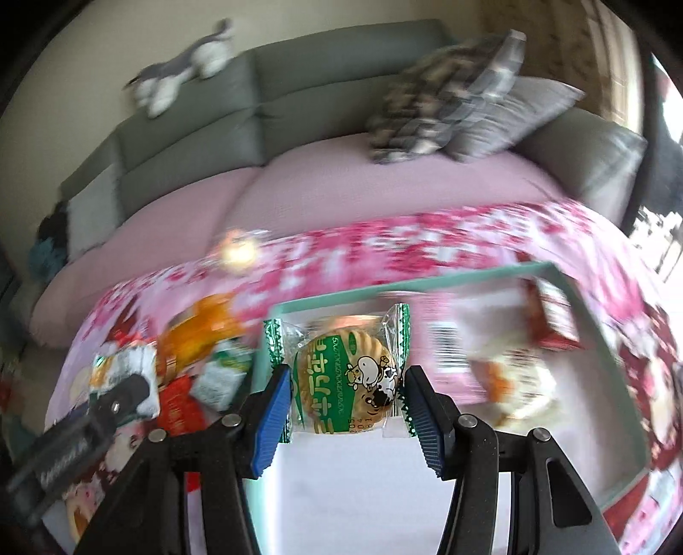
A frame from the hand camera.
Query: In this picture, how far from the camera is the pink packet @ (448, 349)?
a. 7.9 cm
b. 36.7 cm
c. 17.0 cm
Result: c
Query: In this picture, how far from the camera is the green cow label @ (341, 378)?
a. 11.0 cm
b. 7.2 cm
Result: a
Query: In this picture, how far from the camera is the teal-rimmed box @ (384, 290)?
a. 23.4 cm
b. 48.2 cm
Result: a
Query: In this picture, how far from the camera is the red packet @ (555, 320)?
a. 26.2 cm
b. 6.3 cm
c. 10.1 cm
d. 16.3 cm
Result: d
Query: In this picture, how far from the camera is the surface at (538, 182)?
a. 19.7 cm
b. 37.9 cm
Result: b
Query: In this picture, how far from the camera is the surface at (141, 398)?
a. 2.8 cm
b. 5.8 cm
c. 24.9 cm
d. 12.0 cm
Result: d
